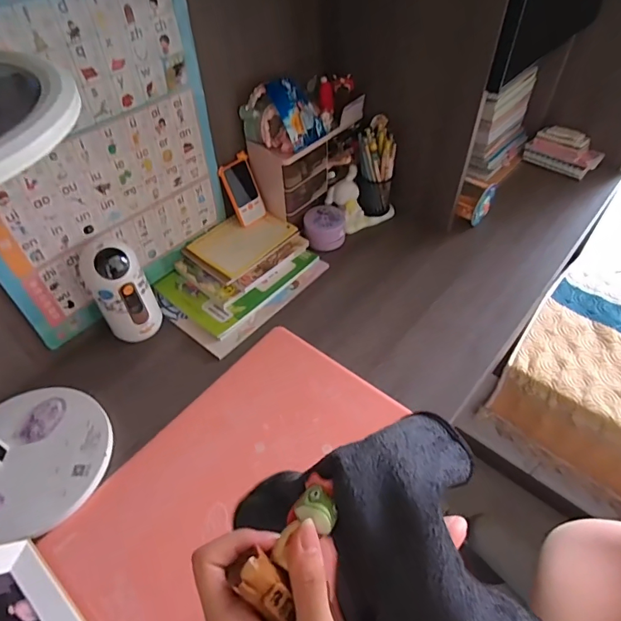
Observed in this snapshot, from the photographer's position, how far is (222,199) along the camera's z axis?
0.833m

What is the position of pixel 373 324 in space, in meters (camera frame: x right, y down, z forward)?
(0.108, 0.024, 0.767)

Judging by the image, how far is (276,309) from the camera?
2.602 feet

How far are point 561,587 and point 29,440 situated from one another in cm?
86.3

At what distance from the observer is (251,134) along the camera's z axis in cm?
78.4

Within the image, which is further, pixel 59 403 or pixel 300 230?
pixel 300 230

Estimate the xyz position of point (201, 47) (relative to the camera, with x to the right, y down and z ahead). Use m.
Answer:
(-0.159, -0.385, 0.650)

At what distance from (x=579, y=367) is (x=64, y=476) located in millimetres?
1023

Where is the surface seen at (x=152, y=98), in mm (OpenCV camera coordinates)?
(-223, -299, 627)

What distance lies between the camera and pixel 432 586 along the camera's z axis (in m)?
0.228

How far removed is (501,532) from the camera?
3.772ft

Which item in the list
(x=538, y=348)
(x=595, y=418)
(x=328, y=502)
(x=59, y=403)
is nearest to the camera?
(x=328, y=502)

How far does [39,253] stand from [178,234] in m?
0.231

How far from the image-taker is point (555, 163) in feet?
3.279

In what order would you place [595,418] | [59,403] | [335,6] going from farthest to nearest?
[595,418]
[335,6]
[59,403]

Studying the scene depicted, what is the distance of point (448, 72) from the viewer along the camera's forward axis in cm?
72.2

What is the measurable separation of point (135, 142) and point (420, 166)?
1.687ft

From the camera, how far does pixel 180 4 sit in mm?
593

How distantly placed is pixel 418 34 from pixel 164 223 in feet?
1.699

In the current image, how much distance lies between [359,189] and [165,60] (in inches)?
16.50

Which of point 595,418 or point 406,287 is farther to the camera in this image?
point 595,418

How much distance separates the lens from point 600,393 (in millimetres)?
960

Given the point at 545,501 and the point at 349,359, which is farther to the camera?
the point at 545,501
